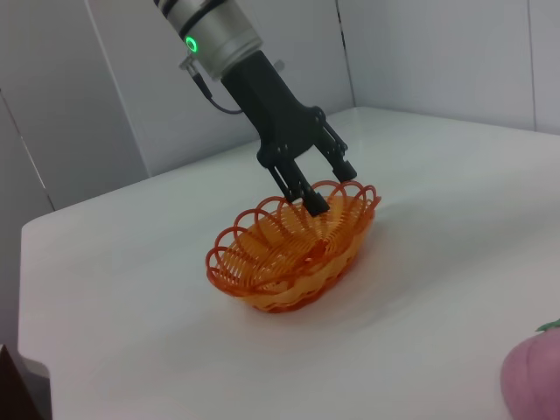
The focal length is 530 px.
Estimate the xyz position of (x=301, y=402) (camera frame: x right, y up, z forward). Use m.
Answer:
(0.009, -0.113, 0.314)

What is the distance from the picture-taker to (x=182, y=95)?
0.861 m

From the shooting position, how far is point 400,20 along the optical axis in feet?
2.560

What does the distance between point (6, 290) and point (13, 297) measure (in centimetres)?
2.1

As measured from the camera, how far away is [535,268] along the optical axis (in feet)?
1.246

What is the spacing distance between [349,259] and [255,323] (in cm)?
9.4

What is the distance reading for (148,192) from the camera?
2.620ft

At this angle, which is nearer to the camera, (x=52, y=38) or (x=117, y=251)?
(x=117, y=251)

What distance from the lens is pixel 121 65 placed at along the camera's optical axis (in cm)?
81.3

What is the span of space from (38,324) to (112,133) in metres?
0.711

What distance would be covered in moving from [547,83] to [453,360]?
408 mm

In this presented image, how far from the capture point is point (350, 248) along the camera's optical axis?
1.383 ft

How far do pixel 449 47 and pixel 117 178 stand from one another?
29.79 inches

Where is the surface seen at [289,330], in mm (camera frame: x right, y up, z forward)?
(2, -86, 383)

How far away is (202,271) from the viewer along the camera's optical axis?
506 mm

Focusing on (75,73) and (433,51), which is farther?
(75,73)

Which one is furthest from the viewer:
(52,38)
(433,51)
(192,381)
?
(52,38)

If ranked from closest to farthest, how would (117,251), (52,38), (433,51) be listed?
(117,251) → (433,51) → (52,38)

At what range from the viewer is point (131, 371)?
38.6 cm

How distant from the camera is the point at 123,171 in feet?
3.825

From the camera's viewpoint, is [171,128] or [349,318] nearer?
[349,318]

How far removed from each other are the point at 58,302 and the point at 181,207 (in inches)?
8.46

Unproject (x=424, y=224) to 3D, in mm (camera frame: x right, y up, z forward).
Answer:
(126, -12, 483)
